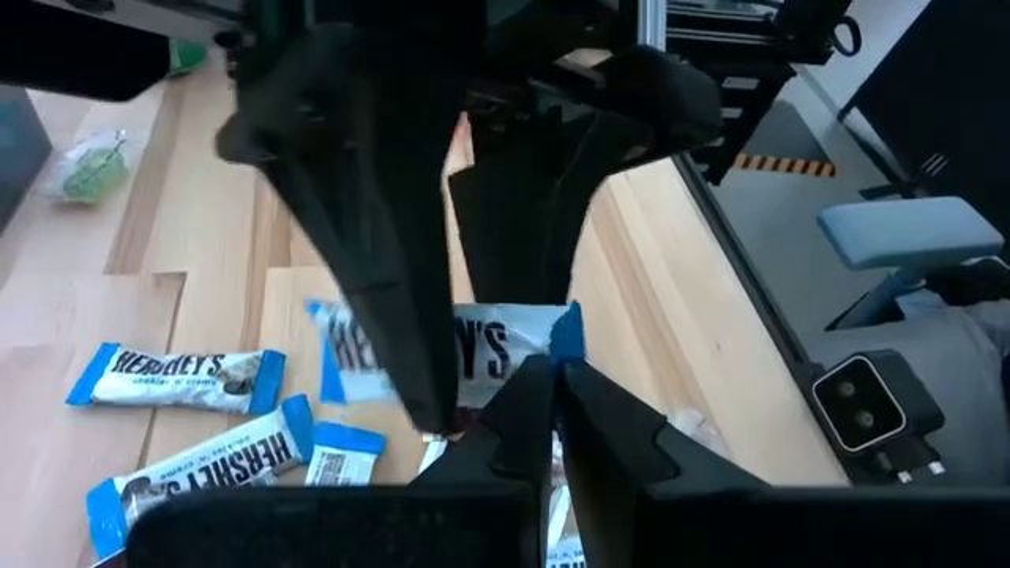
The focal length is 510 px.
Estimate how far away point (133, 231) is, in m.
0.307
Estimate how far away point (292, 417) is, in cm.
25.0
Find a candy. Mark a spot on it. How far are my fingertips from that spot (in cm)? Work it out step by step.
Where the fingertips would meet: pixel (557, 378), depth ≈ 11.0 cm
Candy: pixel (226, 381), depth ≈ 24.8 cm
Ahead = object depth - fingertip depth = 24.8 - 11.0 = 13.8 cm
Right of the fingertips ≈ -14.8 cm
Down from the fingertips ≈ 2.6 cm
Distance = sqrt(ahead^2 + right^2 + down^2) = sqrt(13.8^2 + (-14.8)^2 + 2.6^2) = 20.4 cm
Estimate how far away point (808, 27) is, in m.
0.571
